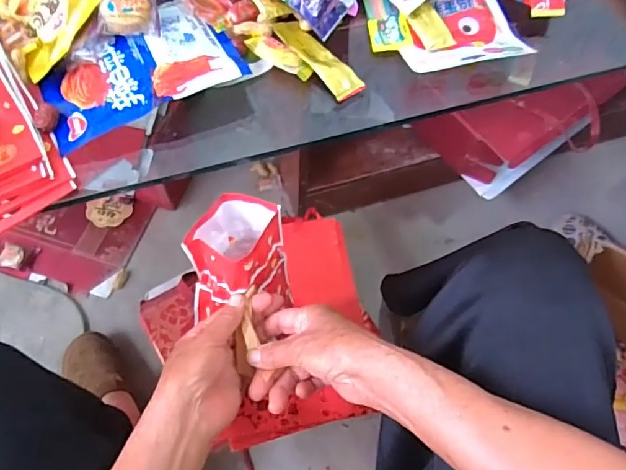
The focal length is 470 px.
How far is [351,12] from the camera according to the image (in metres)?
0.479

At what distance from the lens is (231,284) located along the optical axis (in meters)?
0.425

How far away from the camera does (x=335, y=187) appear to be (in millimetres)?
826

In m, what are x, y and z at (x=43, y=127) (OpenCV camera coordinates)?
(-0.231, -0.092, 0.402)

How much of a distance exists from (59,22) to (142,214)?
1.684 ft

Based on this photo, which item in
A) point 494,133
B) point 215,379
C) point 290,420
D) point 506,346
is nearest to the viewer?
point 506,346

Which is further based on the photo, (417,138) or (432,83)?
(417,138)

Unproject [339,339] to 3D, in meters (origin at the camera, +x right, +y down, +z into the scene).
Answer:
(0.021, 0.080, 0.358)

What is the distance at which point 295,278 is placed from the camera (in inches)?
24.13

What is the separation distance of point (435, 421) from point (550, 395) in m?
0.081

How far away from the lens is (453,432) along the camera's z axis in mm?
301

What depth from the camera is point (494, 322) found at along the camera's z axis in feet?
1.126

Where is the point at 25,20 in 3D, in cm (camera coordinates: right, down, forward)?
(-26.5, -19.8, 43.4)

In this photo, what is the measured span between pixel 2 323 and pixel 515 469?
0.850m

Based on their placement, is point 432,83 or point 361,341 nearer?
point 361,341

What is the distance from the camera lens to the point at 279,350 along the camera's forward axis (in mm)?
391

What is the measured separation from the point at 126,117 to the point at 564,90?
683 mm

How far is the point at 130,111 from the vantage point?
1.317ft

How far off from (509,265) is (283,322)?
0.651ft

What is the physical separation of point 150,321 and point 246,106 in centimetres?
31.3

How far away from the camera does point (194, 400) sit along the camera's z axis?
353 mm

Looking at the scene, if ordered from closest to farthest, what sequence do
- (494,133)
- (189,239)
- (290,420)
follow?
(189,239) < (290,420) < (494,133)

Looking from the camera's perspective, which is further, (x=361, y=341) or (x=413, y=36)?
(x=413, y=36)
